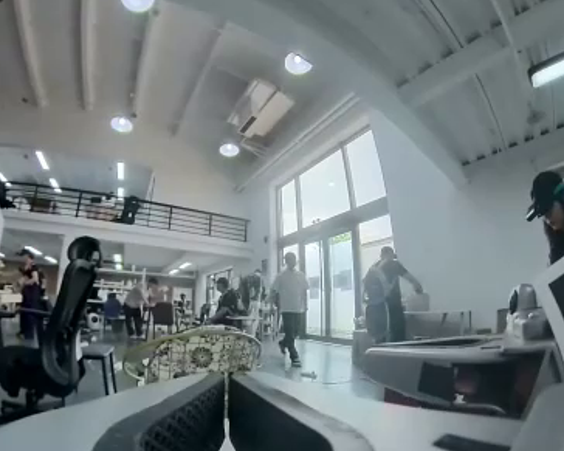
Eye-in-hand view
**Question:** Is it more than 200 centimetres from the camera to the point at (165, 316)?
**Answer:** Yep.

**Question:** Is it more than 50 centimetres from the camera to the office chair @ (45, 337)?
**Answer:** Yep.

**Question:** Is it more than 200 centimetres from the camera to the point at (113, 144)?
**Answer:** Yep.

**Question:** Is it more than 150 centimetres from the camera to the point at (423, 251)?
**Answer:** Yep.

